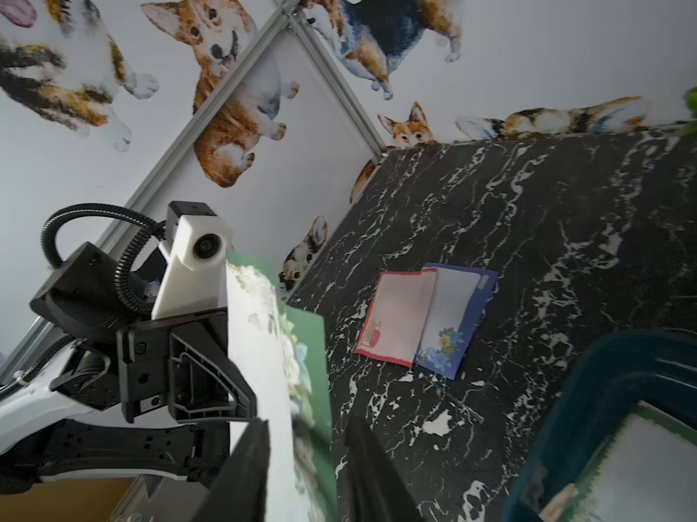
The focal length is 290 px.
Query: How far is the spot at (139, 67) to the spot at (18, 51)? Use inches. Roughly is fine. Number only.
Result: 7
Query: Tell me which of the spot at (372, 458) and the spot at (279, 23) is more distant from the lens.
Result: spot at (279, 23)
Query: Estimate depth: the spot at (18, 51). Use inches. Roughly is fine. Number only.
Result: 17
Query: Which lies at the greater depth: the spot at (106, 168) or the spot at (485, 304)?
Result: spot at (106, 168)
Query: Please report the distance between the lens and the spot at (139, 67). Use inches. Roughly is fine. Number only.
Result: 21
Query: How far from the camera would you say the spot at (34, 103) is? Use inches. Roughly is fine. Number only.
Result: 18
